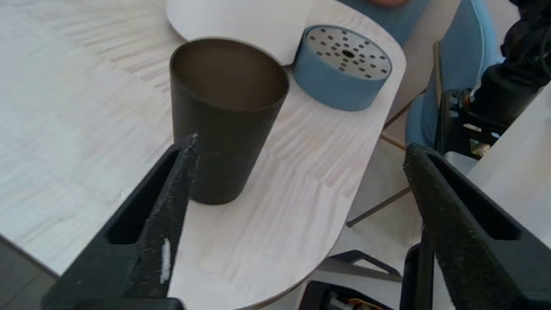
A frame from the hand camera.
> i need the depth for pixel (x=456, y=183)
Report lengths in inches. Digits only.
4.3
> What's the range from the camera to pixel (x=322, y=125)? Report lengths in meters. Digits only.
0.397
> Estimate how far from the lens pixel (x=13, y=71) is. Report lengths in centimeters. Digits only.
33.7
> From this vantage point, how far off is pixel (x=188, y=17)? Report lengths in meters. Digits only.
0.395
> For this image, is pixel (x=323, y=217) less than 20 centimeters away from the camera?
no
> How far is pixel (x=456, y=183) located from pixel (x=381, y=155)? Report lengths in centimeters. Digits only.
169.8
